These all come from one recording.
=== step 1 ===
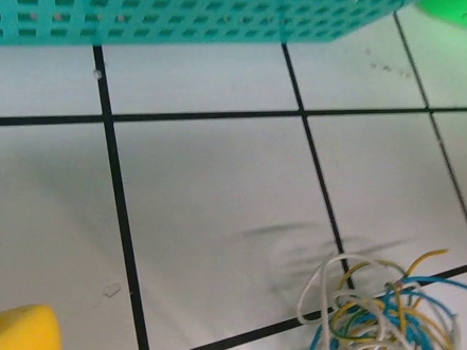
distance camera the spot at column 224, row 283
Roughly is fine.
7 inches
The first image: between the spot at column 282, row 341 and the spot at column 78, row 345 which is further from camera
the spot at column 282, row 341
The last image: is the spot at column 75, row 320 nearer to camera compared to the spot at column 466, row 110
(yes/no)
yes
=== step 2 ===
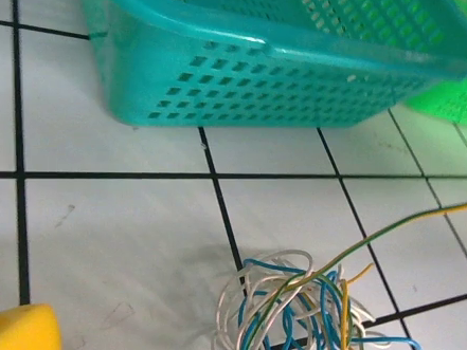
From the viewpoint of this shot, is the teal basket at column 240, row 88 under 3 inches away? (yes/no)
no
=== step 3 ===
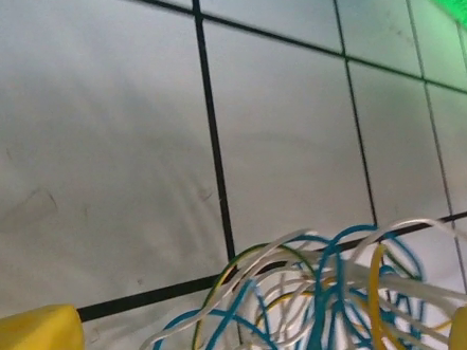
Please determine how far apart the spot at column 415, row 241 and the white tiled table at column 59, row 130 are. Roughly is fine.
8 inches
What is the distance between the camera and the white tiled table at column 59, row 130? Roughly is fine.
5 inches
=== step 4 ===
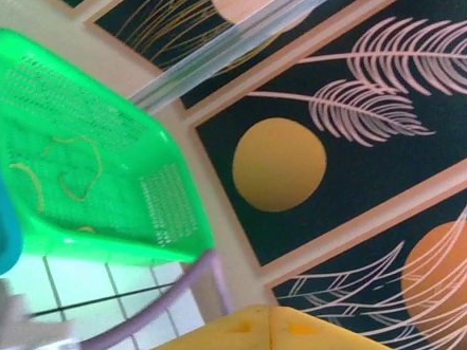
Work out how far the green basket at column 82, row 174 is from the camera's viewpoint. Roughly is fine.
24 inches
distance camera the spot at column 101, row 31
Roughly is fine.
27 inches
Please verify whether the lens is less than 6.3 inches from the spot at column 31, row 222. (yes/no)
no
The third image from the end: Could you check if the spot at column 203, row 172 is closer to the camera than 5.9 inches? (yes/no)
no
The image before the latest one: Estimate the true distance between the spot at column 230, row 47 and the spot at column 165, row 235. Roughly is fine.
3 inches
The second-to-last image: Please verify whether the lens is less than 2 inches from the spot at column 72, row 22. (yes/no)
no
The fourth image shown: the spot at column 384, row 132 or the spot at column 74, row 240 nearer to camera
the spot at column 74, row 240
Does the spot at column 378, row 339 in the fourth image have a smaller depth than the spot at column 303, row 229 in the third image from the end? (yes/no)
no
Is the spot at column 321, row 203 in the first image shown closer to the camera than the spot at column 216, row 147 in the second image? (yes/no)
yes
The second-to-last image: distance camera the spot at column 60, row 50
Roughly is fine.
5 inches
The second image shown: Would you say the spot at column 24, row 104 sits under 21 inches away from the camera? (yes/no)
yes
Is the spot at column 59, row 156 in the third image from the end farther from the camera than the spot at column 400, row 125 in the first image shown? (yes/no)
no
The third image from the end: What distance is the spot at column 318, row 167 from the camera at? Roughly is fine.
11 inches
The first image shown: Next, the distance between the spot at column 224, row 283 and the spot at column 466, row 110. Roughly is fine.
8 inches
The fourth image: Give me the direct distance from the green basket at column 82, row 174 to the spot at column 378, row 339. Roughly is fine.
21 inches
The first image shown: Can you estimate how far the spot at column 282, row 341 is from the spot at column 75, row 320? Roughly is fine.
3 inches
